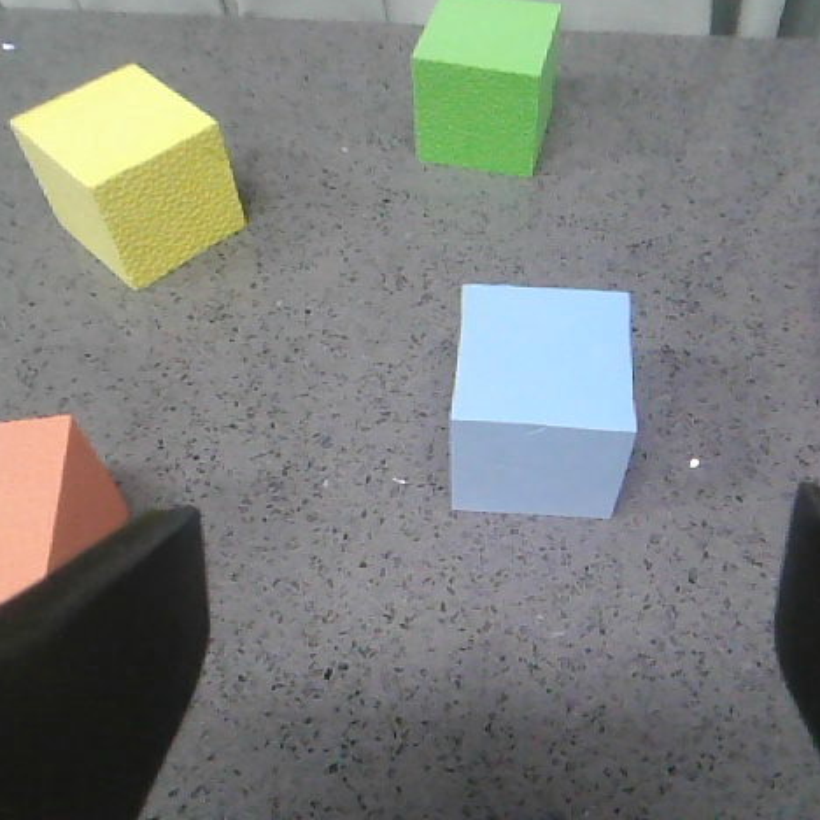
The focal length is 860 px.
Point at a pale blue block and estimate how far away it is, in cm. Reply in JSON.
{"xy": [544, 398], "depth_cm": 27.6}
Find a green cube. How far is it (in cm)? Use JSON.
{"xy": [484, 56], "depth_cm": 39.5}
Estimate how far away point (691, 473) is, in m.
0.331
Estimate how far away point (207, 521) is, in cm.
31.4
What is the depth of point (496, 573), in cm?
30.4
